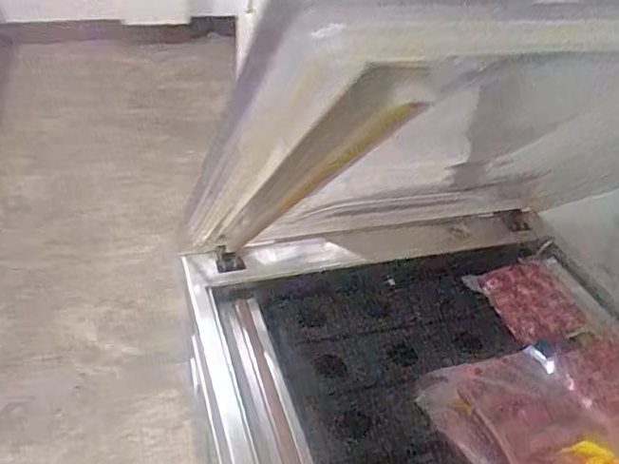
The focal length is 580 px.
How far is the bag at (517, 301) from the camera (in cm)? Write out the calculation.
Edge pixels: (462, 278), (585, 325)
Real span: about 17.8 cm
Span in the image = sqrt((585 - 462)^2 + (325 - 278)^2) = 132 px
Distance from the camera = focal length * real span / span in the image = 580 * 17.8 / 132 = 78.2 cm
